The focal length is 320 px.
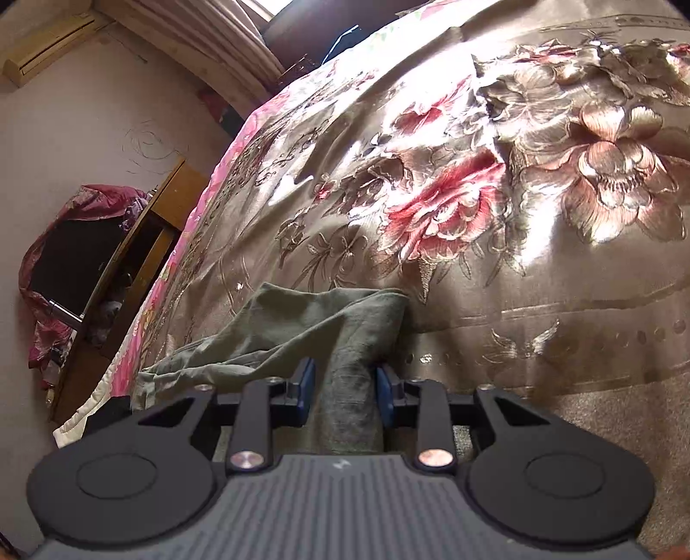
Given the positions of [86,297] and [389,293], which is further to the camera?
[86,297]

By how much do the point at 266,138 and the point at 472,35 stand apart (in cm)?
51.9

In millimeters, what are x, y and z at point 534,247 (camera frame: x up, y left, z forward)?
(19, -89, 125)

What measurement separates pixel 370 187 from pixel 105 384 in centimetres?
84.8

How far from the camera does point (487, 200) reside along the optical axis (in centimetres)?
15.4

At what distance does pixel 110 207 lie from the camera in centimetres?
133.9

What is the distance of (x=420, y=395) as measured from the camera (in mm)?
86

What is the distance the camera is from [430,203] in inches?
7.50

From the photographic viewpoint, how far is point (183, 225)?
1.318 meters

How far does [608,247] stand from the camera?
0.331 feet

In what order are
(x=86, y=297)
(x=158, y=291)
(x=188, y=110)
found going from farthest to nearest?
1. (x=188, y=110)
2. (x=86, y=297)
3. (x=158, y=291)

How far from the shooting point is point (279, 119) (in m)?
0.768

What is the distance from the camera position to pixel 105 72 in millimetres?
1399

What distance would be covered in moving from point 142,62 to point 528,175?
106.44 inches

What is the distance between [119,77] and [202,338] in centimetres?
238.4

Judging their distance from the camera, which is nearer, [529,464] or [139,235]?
[529,464]

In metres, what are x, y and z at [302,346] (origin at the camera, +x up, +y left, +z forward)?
(-0.030, 0.018, 0.163)

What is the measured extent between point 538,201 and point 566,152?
42mm

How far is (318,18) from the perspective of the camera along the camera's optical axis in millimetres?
1427

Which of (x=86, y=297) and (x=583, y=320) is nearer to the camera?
(x=583, y=320)

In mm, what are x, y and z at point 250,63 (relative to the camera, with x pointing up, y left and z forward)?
(1491, 586, 1685)

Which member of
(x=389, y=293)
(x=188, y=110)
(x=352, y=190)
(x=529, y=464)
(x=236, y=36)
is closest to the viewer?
(x=529, y=464)

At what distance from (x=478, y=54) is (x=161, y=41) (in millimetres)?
2488
